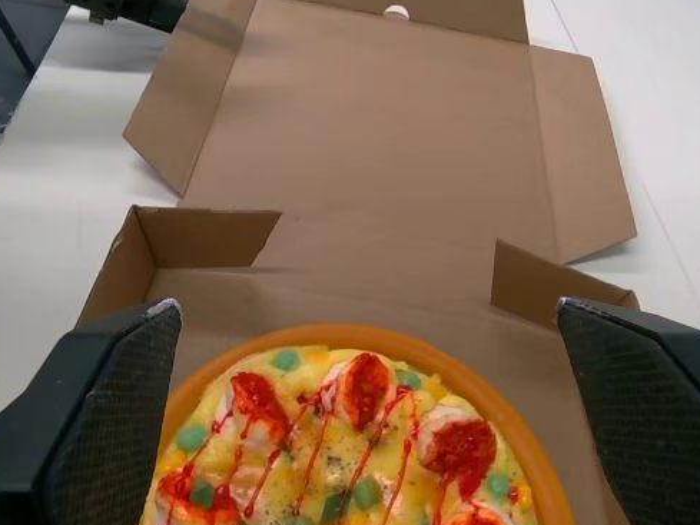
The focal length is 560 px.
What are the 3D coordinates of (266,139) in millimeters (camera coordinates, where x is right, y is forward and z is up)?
(-51, 338, 74)

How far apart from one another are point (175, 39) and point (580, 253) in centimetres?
27.5

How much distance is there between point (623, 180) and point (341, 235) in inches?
7.32

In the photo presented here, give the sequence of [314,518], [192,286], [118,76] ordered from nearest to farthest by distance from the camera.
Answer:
[314,518]
[192,286]
[118,76]

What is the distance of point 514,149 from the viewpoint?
0.364 meters

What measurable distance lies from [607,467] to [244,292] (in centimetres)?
20.8

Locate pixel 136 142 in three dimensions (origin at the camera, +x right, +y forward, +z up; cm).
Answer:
(-11.7, 30.2, 6.6)

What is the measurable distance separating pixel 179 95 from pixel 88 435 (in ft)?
0.993

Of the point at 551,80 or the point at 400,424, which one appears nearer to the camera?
the point at 400,424

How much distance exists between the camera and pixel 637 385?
0.079 metres

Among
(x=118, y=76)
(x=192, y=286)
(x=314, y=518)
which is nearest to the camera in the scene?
(x=314, y=518)

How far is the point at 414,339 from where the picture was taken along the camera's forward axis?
25.3cm

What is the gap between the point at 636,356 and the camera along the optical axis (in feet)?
0.262

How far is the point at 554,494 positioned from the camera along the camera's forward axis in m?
0.221

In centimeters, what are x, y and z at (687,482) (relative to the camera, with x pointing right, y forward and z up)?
(4.1, 6.9, -2.7)

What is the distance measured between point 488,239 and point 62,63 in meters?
0.292

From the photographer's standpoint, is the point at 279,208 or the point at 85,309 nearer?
the point at 85,309

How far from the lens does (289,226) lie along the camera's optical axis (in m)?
0.301

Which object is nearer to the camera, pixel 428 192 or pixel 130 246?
pixel 130 246

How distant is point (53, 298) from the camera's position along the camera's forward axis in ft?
0.847

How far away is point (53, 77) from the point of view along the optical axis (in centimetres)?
34.6

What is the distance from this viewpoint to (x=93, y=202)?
0.963 feet

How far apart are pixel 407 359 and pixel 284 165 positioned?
0.465 ft
